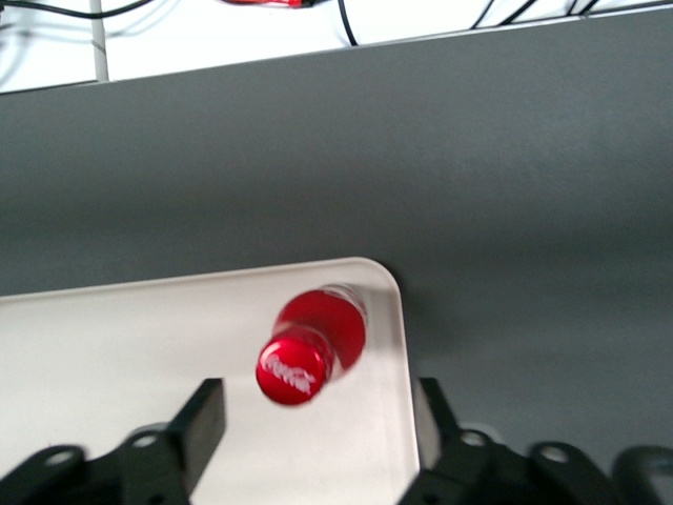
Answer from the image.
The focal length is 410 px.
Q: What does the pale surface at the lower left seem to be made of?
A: It looks like smooth, hard plastic.
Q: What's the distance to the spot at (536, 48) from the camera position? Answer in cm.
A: 32.8 cm
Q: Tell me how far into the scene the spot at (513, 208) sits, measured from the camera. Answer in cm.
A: 32.3 cm
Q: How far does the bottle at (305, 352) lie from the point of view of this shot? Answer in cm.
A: 17.0 cm
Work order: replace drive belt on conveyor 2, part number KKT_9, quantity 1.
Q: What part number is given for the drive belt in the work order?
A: KKT_9
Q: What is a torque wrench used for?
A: It is used to tighten a bolt or nut to a set torque.
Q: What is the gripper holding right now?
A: Nothing, its jaws are open.
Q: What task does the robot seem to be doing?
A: It seems to be reaching down to pick something up, or it has just let it go.
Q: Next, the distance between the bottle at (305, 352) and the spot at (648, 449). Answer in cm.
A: 30.7 cm
